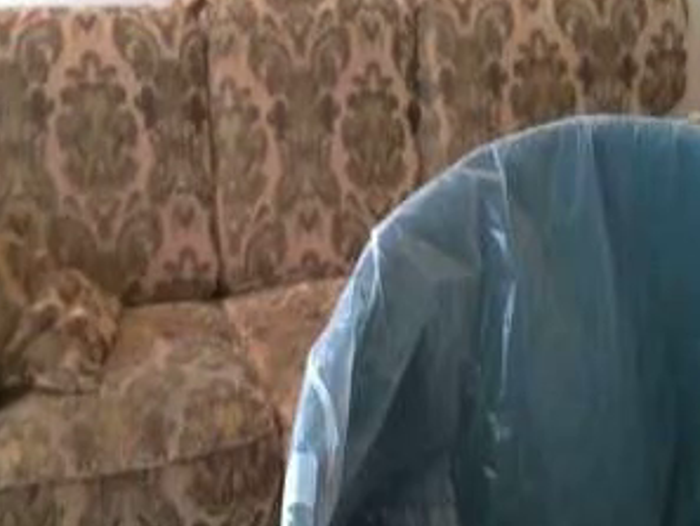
Input: Distance of the thin plastic bin liner @ <658, 388> from the lens? A rough figure will do. Don't use digits. It may not be in the frame, in which case answer 'None'.
Output: twenty-six centimetres
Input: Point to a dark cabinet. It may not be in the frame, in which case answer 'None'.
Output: None
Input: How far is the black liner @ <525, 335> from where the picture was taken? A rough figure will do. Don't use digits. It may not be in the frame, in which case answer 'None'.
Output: None
